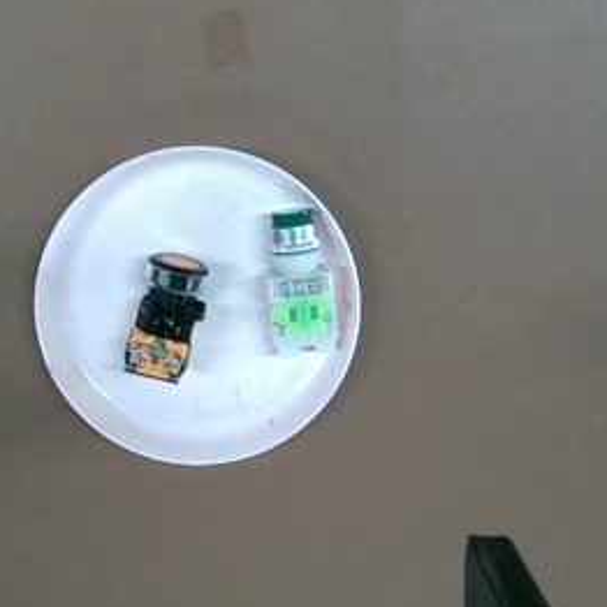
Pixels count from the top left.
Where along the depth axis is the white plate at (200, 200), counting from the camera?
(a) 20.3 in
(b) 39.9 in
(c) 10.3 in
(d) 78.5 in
(a) 20.3 in

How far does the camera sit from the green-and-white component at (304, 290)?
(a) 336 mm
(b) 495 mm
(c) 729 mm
(b) 495 mm

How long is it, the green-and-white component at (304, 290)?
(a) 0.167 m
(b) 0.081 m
(b) 0.081 m

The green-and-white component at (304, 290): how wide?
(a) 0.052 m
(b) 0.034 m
(b) 0.034 m

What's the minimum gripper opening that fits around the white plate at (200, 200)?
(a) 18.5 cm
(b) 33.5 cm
(a) 18.5 cm

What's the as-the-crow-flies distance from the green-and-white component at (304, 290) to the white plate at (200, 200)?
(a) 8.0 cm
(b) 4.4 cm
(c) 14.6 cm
(a) 8.0 cm

